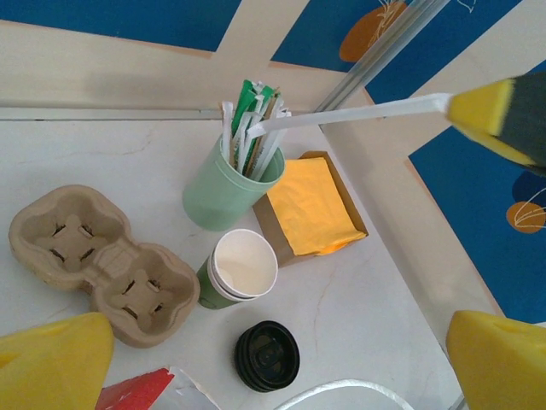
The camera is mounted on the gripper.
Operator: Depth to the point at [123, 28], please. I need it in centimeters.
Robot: about 47 cm
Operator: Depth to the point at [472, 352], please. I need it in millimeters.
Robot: about 83 mm
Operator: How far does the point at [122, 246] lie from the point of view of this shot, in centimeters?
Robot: about 40 cm
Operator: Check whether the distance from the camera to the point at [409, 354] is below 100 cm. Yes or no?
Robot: yes
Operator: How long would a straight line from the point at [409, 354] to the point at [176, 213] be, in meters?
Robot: about 0.53 m
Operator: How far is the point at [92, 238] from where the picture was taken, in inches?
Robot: about 17 in
